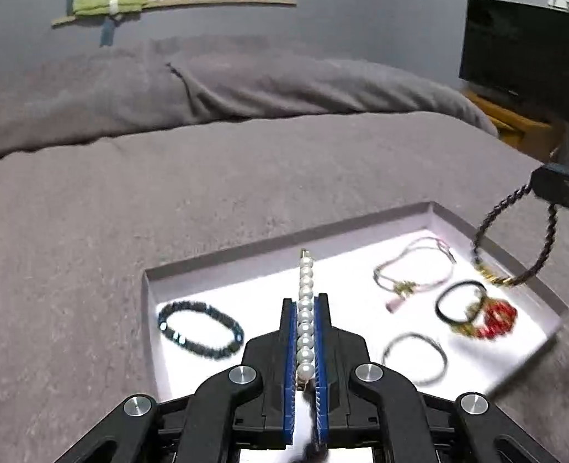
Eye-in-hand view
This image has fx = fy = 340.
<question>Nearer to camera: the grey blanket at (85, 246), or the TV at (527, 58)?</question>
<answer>grey blanket</answer>
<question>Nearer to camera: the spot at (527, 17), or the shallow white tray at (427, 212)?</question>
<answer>shallow white tray at (427, 212)</answer>
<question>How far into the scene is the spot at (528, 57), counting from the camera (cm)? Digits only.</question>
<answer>100.1</answer>
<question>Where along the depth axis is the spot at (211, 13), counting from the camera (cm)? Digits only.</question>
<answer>183.4</answer>
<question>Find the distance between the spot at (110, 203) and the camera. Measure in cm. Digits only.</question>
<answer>40.3</answer>
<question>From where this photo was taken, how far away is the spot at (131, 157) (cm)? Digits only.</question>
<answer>53.1</answer>
